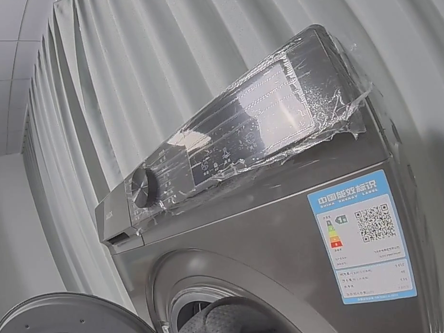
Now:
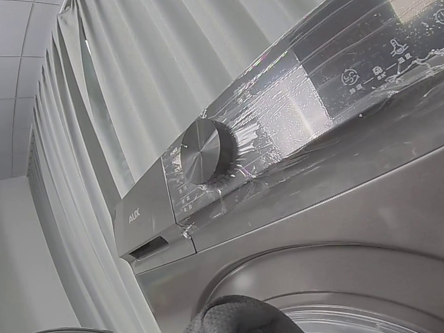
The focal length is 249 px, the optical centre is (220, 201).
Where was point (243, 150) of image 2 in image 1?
[162, 191]
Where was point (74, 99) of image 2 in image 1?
[68, 89]
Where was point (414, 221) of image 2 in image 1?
[240, 245]
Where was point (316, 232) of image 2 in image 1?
[198, 243]
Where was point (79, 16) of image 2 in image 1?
[74, 7]
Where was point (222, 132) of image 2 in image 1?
[151, 178]
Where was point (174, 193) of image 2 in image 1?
[130, 207]
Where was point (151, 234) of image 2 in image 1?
[119, 229]
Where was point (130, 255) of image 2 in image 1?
[107, 242]
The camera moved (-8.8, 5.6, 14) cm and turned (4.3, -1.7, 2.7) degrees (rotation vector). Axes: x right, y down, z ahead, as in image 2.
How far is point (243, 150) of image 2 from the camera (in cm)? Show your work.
Match in image 1: (162, 191)
Lens distortion: small
Without the rotation = (162, 191) rotated by (-4.3, 1.7, -2.7) degrees = (170, 212)
Parallax in x = 170 - 243 = -73 px
Pixels from centre = 170 - 220 = -50 px
Depth = (focal length * move right - pixels from centre * move ahead) / parallax = (249 * (-8.8) - (-50) * 14) / (-73) = (-2191.2 - (-700)) / (-73) = -1491.2 / (-73) = 20.4 cm
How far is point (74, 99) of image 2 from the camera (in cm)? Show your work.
Match in image 1: (68, 89)
Lens distortion: too large to triangulate
Estimated depth ~ 147.1 cm
